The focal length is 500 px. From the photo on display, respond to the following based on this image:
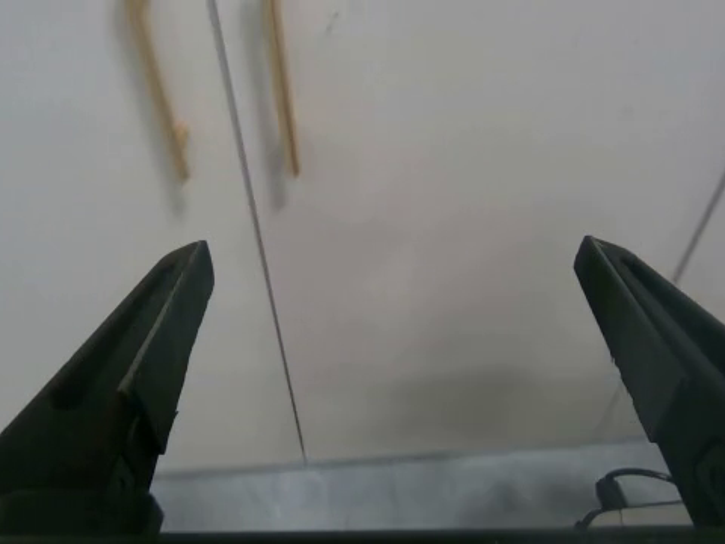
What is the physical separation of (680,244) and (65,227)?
1.610ft

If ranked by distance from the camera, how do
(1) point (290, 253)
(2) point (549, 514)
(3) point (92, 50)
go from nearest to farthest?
(3) point (92, 50) → (1) point (290, 253) → (2) point (549, 514)

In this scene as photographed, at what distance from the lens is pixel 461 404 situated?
1.791 ft

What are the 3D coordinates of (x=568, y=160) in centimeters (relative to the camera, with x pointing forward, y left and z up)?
(35.0, -14.9, 8.0)

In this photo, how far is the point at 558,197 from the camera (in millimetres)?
370

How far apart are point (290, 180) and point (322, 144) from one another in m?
0.04

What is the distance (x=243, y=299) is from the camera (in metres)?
0.41

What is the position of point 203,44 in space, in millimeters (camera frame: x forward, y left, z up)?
(281, 92, 132)

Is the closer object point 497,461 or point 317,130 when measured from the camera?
point 317,130

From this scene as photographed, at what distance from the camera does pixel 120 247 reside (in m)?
0.37

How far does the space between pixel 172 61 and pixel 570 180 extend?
281mm

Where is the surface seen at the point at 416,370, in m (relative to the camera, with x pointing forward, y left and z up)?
(0.498, -0.055, -0.101)

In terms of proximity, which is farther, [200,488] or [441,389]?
[200,488]

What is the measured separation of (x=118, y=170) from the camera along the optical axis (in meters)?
0.33

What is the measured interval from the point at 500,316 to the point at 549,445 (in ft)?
0.91

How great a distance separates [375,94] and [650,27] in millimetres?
172

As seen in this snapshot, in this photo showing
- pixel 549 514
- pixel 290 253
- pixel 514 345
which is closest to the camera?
pixel 290 253

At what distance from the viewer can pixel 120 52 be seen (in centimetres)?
28.1

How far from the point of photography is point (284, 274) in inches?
15.64

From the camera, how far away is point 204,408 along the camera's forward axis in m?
0.51

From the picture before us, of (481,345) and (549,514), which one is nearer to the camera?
(481,345)

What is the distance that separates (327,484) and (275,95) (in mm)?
610

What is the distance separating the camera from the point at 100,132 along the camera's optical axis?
308 millimetres
